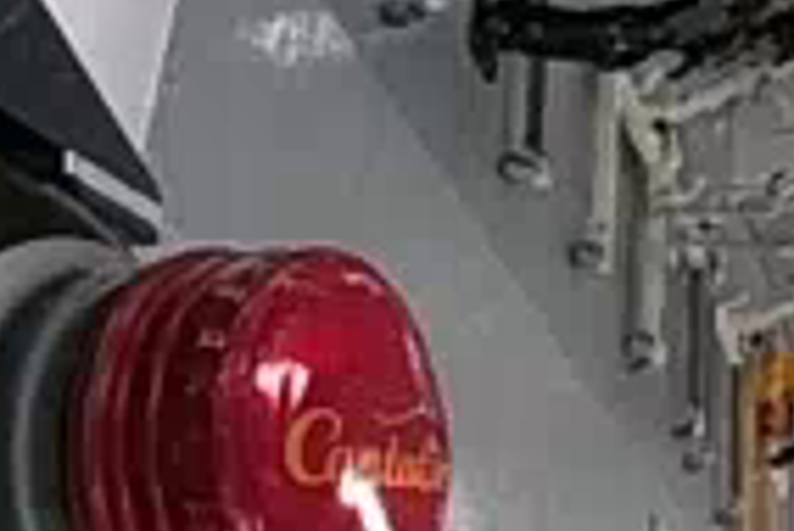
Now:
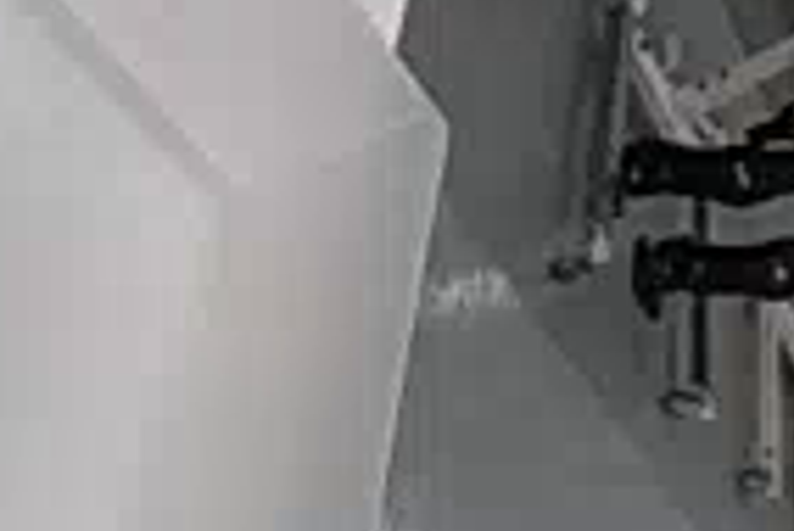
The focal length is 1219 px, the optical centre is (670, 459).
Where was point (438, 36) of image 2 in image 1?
out of view
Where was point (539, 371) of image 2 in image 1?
[368, 119]
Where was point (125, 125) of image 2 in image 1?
out of view
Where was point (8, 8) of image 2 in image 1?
out of view
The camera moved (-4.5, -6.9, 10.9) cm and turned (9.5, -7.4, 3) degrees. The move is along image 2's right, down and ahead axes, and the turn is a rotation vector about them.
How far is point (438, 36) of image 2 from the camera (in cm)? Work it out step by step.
In image 1: out of view, so can't triangulate
Depth ~ 247.0 cm
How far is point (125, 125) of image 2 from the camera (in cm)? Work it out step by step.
In image 1: out of view, so can't triangulate
Depth ~ 38.9 cm
